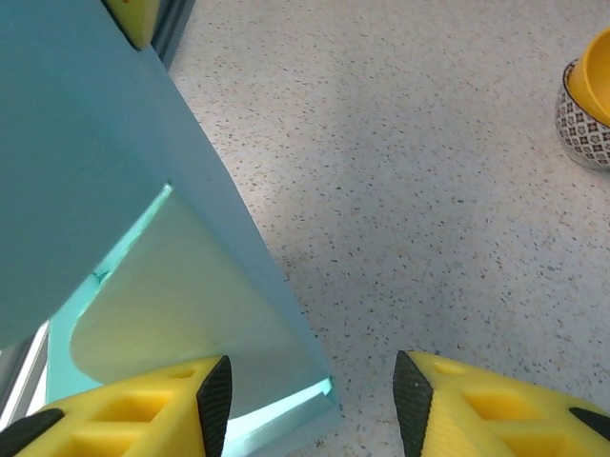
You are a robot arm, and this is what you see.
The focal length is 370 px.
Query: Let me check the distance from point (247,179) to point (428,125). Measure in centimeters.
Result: 18.9 centimeters
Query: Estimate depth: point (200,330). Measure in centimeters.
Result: 8.2 centimeters
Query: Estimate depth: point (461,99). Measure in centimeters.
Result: 39.5 centimeters
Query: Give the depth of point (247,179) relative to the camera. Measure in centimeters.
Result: 33.6 centimeters
